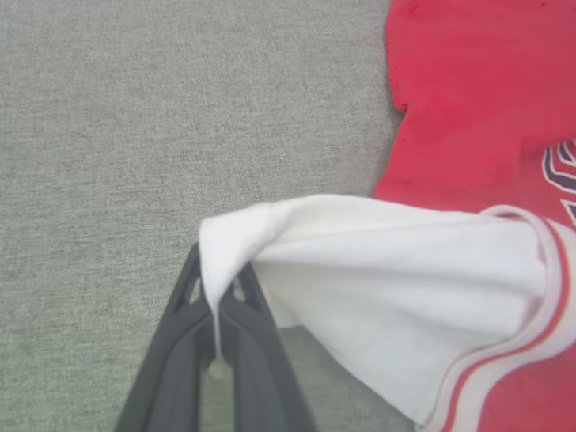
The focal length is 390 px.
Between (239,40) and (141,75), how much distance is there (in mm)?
64

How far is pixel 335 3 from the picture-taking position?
267 millimetres

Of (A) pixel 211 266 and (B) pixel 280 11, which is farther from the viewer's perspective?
(B) pixel 280 11

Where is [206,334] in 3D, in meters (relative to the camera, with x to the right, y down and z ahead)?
(-0.016, 0.023, 0.075)

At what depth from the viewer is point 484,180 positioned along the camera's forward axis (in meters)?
0.184

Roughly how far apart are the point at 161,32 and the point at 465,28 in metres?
0.183

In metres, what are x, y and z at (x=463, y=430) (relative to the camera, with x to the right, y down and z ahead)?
(0.058, 0.071, 0.133)

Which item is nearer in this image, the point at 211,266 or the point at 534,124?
the point at 211,266

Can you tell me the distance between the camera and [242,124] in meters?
0.195

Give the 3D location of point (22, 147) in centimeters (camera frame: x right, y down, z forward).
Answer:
(-12.7, -3.3, 17.1)

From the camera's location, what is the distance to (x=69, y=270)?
0.144m

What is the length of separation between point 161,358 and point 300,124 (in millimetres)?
154

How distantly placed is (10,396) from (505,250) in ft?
0.540

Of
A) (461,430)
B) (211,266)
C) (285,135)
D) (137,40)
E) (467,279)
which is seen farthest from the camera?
(137,40)

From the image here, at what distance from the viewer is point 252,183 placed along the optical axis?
177 mm

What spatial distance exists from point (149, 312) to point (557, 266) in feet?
0.428

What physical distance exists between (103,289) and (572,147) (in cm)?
23.3

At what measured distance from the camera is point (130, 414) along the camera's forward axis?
2.22 inches

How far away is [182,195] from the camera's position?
0.169 meters

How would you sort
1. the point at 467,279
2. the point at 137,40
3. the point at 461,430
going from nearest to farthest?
the point at 467,279 < the point at 461,430 < the point at 137,40

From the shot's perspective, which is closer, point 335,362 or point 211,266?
point 211,266

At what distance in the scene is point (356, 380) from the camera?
0.145 meters

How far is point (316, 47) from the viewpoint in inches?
9.26
